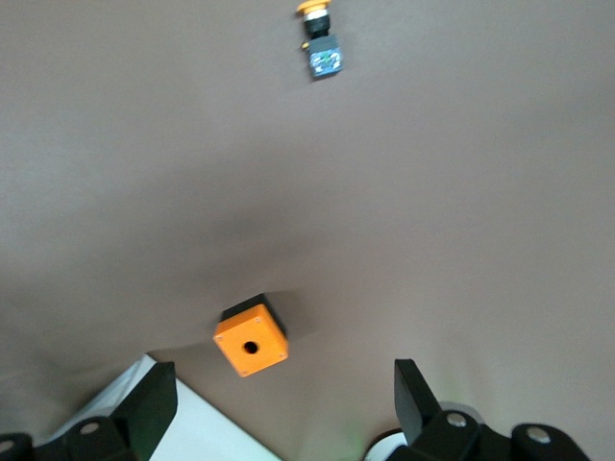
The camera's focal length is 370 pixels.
(1) What's the distance to point <215, 54> from the camera position?
Solution: Its depth is about 0.434 m.
(2) Estimate how far point <411, 261> lies from the yellow-orange-capped button @ <320, 38> in the physical scene.
Solution: Close to 0.318 m.
(3) Along the viewing direction, how far away is point <37, 339>?
Solution: Close to 0.555 m.
